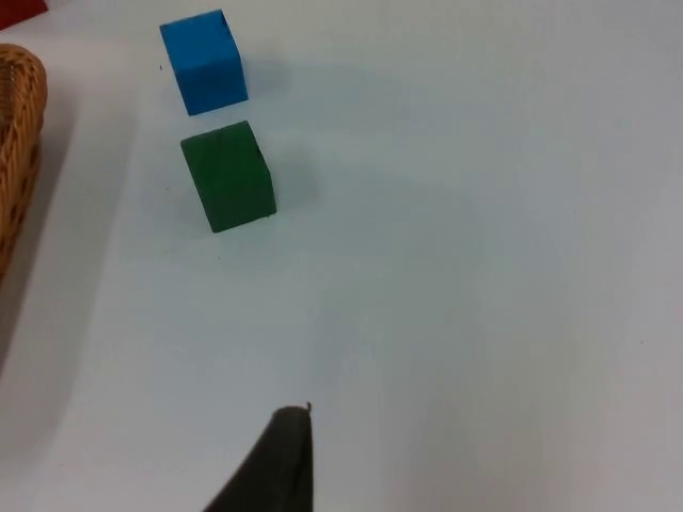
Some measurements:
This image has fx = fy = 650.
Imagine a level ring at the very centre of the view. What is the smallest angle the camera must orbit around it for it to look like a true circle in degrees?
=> 28
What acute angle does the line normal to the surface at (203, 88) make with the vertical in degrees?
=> 88
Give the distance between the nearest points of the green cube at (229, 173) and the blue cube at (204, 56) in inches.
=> 2
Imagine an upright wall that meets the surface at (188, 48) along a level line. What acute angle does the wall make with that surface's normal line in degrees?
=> 1
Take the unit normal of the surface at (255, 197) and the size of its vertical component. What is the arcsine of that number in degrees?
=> 1
